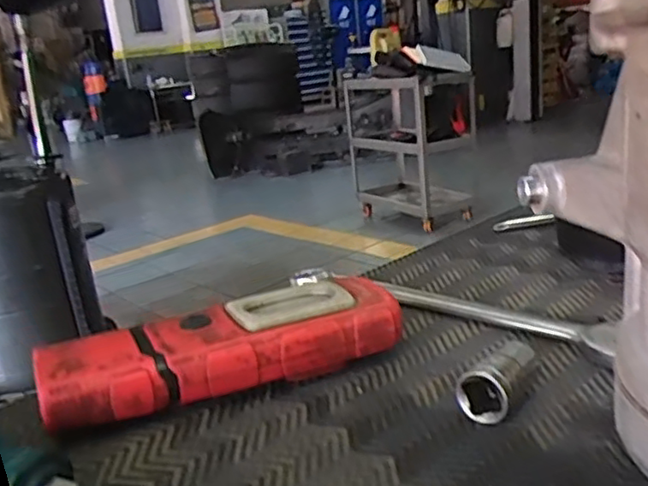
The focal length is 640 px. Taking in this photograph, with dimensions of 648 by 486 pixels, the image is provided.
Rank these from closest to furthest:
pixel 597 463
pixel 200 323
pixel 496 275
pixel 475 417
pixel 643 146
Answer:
pixel 643 146 < pixel 597 463 < pixel 475 417 < pixel 200 323 < pixel 496 275

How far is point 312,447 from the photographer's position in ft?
0.783

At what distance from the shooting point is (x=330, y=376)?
287 millimetres

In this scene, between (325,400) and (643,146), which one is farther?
(325,400)

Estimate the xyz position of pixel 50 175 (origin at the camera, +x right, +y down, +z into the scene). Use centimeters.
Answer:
(-76.2, -18.7, 178.5)

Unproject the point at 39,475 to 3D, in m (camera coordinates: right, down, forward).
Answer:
(-0.089, 0.073, 0.200)

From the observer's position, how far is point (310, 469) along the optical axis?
226 millimetres

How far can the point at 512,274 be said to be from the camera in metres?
0.394

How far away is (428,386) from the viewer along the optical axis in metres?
0.279

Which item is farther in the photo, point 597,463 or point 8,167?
point 8,167

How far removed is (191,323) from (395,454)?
104mm

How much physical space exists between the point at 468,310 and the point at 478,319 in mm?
10

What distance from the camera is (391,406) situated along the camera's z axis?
0.267 meters

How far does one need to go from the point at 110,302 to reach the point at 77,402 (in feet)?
8.658

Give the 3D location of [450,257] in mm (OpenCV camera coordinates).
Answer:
(86, 10, 433)

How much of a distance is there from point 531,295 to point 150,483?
9.20 inches

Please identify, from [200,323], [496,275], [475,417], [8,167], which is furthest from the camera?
[8,167]

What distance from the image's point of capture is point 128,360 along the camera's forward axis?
0.827ft

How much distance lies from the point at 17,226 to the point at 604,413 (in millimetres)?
1709

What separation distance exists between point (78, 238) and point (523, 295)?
1781 millimetres

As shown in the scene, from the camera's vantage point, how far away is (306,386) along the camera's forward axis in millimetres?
281

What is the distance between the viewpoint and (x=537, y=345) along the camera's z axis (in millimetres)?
303

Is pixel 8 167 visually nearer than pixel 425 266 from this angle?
No
